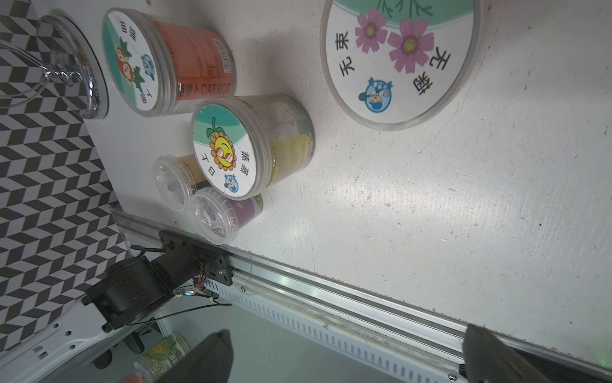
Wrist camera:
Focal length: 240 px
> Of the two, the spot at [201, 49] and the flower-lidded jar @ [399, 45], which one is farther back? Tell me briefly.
That's the spot at [201, 49].
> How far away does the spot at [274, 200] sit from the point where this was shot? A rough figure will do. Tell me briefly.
About 327 mm from the camera.
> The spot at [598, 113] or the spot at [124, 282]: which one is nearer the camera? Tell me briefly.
The spot at [598, 113], it seems.
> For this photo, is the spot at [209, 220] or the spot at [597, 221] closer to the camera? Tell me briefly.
The spot at [597, 221] sits closer.
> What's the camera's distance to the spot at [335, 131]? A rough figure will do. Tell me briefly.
Around 246 mm.
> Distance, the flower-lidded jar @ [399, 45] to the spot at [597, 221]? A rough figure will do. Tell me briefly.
About 194 mm apart.
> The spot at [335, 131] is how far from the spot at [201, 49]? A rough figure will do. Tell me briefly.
Around 151 mm, point to point.
